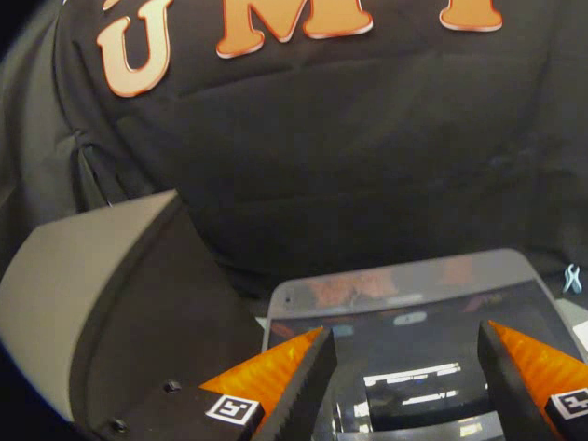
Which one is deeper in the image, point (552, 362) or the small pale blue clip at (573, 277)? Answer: The small pale blue clip at (573, 277).
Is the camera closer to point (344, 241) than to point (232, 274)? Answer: Yes.
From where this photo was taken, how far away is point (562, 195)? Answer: About 0.663 m.
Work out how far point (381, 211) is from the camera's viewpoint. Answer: About 0.859 m.
